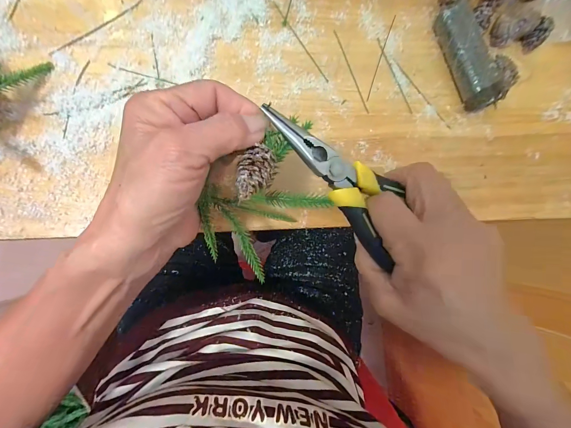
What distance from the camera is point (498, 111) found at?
29.6 centimetres

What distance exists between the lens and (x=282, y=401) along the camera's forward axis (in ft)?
0.70

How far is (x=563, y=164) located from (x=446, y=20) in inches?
8.24

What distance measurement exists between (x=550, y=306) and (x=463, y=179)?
346mm

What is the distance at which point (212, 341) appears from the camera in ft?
0.91

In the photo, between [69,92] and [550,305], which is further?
[550,305]

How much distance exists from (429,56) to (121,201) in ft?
1.07

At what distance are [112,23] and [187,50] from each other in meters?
0.07

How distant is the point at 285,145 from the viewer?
0.579 feet

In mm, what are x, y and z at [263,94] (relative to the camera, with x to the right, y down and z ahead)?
(-22, -116, 261)

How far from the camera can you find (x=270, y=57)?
0.866 ft

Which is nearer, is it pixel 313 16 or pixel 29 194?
pixel 29 194

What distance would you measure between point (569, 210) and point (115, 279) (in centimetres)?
44.7

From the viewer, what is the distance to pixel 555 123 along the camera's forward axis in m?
0.31

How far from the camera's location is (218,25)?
0.26 metres

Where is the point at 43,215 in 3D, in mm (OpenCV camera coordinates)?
(-206, 1, 230)

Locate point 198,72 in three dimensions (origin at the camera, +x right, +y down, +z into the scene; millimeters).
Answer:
(-81, -132, 251)

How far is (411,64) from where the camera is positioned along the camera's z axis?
287 millimetres

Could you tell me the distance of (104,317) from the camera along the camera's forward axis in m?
0.17

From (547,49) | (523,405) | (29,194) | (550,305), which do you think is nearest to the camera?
(523,405)

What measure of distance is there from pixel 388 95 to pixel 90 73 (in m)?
0.28

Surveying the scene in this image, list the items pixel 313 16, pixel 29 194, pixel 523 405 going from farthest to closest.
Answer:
pixel 313 16
pixel 29 194
pixel 523 405

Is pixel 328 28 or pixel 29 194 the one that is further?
pixel 328 28
